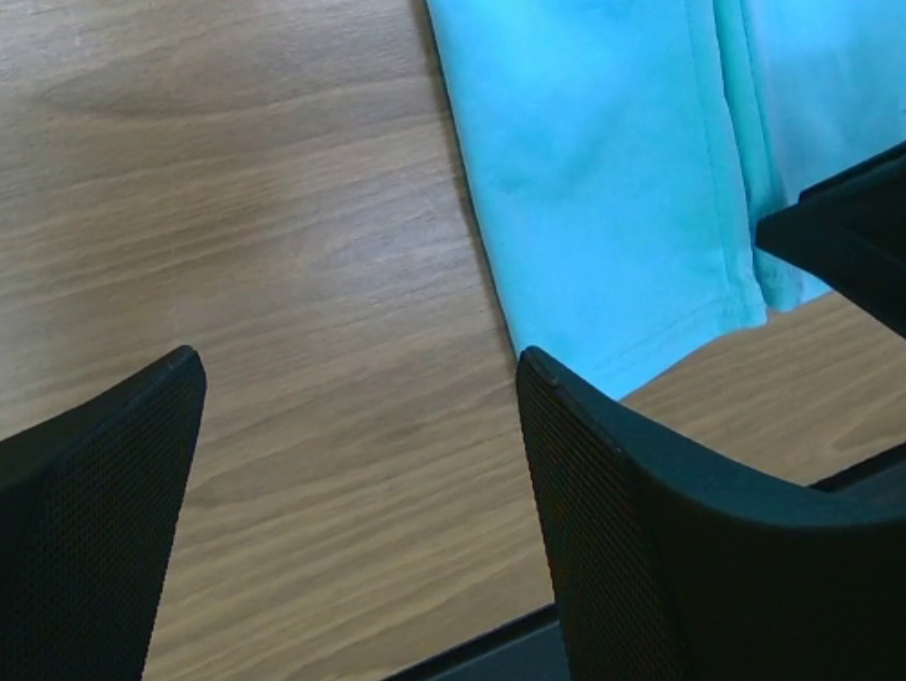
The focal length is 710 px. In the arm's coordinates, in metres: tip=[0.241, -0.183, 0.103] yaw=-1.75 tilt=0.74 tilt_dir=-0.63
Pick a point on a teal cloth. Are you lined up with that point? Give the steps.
Teal cloth: pixel (688, 24)
Spot straight below the gripper: (267, 273)
Gap right in the picture ≈ 0.161 m
Gap up in the picture ≈ 0.083 m
Picture right, in the arm's axes = (cos(yaw), sin(yaw)) = (cos(-1.75), sin(-1.75)) = (-0.178, -0.984)
Picture up, in the arm's axes = (-sin(yaw), cos(yaw)) = (0.984, -0.178)
Move = gap right × picture right + gap up × picture up = 0.161 × (-0.178, -0.984) + 0.083 × (0.984, -0.178) = (0.053, -0.173) m
Goal = tip + move = (0.241, -0.183) + (0.053, -0.173) = (0.294, -0.356) m
Distance to move = √(0.053² + (-0.173)²) = 0.181 m
Lined up (within 0.02 m)? 0.181 ≥ 0.02, so no
